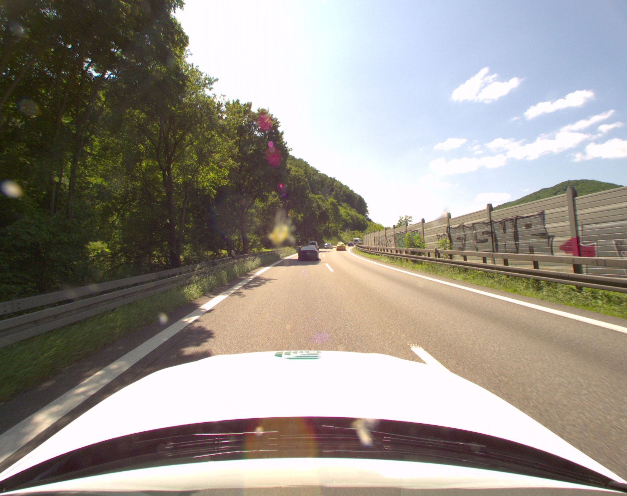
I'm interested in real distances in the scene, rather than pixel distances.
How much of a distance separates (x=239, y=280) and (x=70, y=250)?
19.2 ft

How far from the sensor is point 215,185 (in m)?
22.0

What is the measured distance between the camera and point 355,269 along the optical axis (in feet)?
58.7

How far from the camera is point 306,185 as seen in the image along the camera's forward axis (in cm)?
5640

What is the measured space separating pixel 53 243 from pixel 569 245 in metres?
16.5

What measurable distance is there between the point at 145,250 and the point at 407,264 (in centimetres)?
1583

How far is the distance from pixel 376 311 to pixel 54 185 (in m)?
11.0

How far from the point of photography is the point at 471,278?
475 inches

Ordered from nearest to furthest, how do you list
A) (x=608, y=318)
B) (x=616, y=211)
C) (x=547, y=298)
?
(x=608, y=318), (x=547, y=298), (x=616, y=211)

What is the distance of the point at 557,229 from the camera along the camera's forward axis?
1067cm

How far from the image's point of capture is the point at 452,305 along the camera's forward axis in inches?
288

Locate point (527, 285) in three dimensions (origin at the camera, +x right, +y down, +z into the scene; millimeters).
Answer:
(6597, 1151, 9455)

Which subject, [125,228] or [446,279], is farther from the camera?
[125,228]

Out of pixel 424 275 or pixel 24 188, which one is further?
pixel 424 275

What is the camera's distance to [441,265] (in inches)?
585

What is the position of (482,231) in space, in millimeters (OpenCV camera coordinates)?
(8185, -833, 14660)

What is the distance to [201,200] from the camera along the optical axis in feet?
81.4

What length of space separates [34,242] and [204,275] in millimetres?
4775

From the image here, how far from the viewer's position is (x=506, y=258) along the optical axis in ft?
35.9

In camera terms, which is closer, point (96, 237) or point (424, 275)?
point (96, 237)

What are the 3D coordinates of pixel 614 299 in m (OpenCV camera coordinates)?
(6.90, 1.15, 7.17)

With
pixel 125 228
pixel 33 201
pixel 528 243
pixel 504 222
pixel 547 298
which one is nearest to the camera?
pixel 33 201

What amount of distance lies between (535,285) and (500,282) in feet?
4.20
